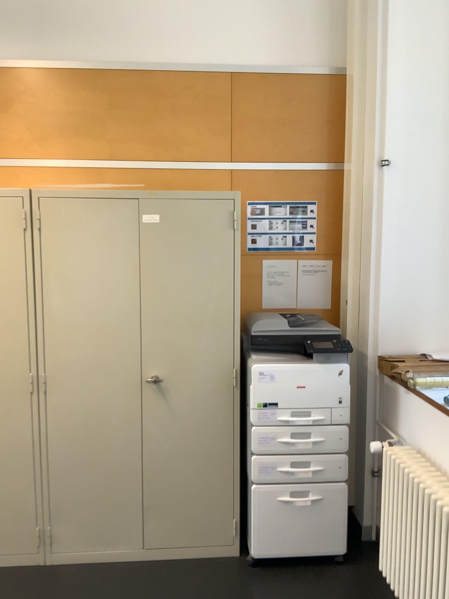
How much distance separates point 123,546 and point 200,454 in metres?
0.63

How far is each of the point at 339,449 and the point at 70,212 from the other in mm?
1778

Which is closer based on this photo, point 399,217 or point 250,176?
point 399,217

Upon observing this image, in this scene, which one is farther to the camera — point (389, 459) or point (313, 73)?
point (313, 73)

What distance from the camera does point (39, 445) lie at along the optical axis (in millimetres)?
2591

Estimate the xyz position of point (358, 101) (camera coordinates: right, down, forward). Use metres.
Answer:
(0.73, -1.07, 2.76)

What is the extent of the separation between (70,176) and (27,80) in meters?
0.58

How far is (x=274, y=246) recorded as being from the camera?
3.08 metres

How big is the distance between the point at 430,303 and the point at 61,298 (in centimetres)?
194

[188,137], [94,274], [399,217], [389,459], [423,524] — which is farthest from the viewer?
[188,137]

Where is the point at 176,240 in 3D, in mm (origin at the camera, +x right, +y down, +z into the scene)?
(-239, -290, 2542)

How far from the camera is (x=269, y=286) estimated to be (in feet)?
10.2

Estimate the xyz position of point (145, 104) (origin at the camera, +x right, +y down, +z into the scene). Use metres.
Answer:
(-0.46, -1.13, 2.94)

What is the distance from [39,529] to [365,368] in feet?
6.26

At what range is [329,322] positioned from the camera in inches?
122

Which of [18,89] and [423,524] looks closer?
[423,524]

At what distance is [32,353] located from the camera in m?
2.54

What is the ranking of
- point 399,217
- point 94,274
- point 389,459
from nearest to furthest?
point 389,459 → point 94,274 → point 399,217

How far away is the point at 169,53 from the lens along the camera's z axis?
293 centimetres

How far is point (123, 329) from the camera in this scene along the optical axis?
2.57 meters

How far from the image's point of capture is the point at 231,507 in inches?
107

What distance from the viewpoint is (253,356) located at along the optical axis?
101 inches

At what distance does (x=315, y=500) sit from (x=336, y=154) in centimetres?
194
